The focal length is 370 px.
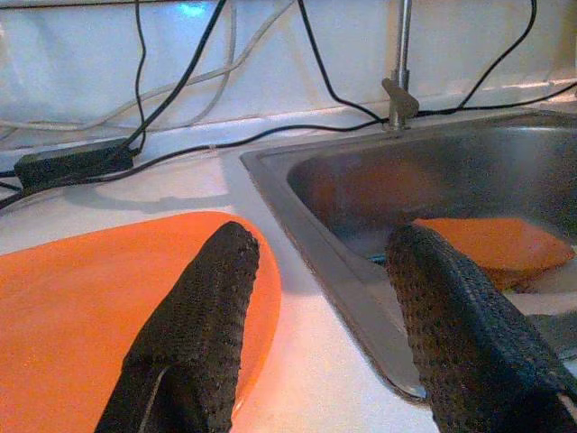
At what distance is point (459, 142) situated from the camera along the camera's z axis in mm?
561

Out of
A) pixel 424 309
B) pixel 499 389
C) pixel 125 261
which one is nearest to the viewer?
pixel 499 389

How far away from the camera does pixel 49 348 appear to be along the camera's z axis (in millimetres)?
196

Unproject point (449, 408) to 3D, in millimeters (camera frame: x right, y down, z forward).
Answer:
(31, 36, 69)

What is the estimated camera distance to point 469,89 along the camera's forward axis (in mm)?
646

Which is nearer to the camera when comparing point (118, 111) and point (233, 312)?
point (233, 312)

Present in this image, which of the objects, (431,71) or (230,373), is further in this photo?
(431,71)

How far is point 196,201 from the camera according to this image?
1.240 ft

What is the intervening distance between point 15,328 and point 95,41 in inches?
14.97

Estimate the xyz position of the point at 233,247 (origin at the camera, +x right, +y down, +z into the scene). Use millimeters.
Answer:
(-13, 7, 88)

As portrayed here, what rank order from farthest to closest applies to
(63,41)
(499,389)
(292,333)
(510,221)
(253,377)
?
(510,221), (63,41), (292,333), (253,377), (499,389)

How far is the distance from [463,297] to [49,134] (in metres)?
0.55

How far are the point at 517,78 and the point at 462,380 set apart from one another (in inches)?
30.62

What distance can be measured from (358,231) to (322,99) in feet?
0.70

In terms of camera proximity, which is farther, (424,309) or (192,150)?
(192,150)

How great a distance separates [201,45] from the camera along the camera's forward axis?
42.8 centimetres

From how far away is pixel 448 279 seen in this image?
0.07 meters

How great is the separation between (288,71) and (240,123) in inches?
4.08

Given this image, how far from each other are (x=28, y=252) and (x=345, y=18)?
48.9 cm

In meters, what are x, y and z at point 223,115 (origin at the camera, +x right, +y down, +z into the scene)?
(-0.096, -0.156, 0.541)

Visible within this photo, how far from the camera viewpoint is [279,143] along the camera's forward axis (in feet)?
1.78

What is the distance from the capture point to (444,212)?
1.955 feet

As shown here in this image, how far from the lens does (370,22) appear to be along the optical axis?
0.53 m
